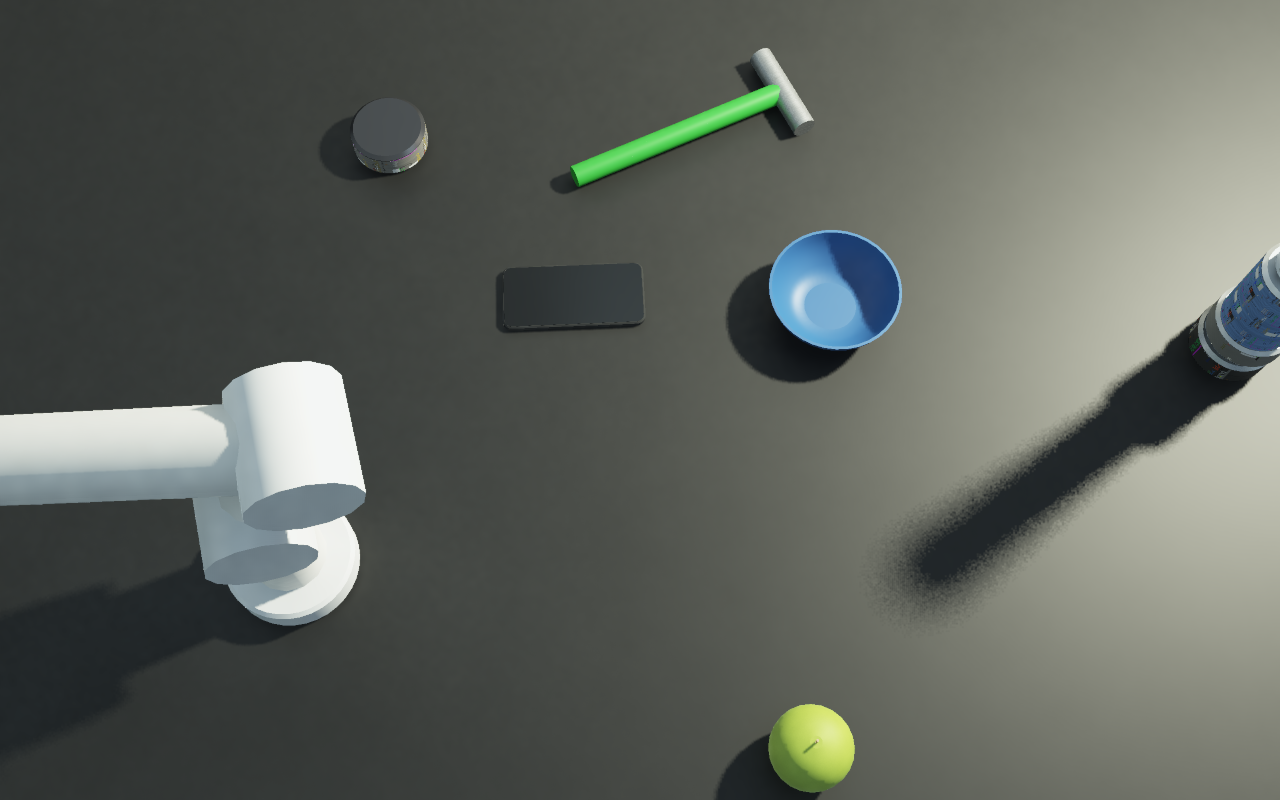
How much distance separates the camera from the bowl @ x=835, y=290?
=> 1.55 m
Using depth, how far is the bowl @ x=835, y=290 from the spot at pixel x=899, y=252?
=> 0.09 m
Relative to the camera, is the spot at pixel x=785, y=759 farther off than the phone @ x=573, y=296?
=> No
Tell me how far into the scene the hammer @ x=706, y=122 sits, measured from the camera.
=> 1.61 m
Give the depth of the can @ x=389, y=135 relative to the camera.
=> 1.58 m
